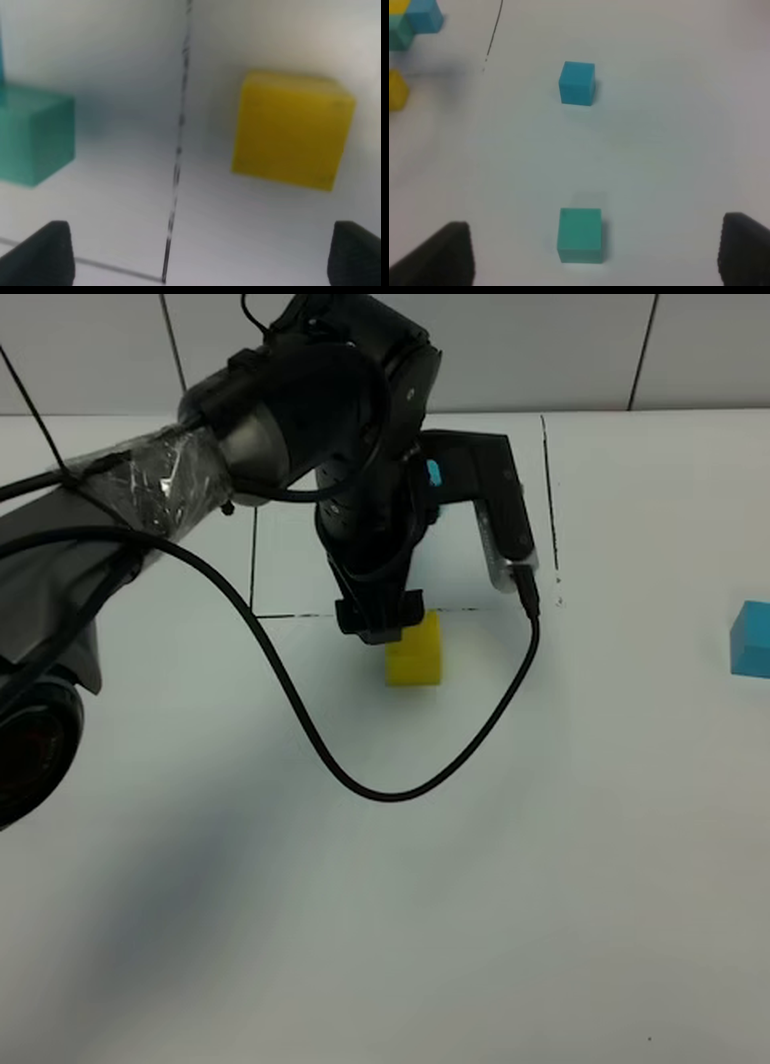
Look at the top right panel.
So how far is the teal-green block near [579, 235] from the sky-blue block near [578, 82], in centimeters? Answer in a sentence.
distance from the teal-green block near [579, 235] to the sky-blue block near [578, 82] is roughly 19 cm
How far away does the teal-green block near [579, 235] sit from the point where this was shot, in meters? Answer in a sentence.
Relative to the camera, the teal-green block near [579, 235] sits at a depth of 0.31 m.
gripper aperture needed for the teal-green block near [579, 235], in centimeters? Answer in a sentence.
A grasp on the teal-green block near [579, 235] requires a jaw opening of about 4 cm.
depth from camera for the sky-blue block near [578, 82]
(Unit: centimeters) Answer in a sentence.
Along the camera's viewing axis, the sky-blue block near [578, 82] is 43 cm out.
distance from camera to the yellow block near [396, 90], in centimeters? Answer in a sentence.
The distance from the camera to the yellow block near [396, 90] is 44 cm.
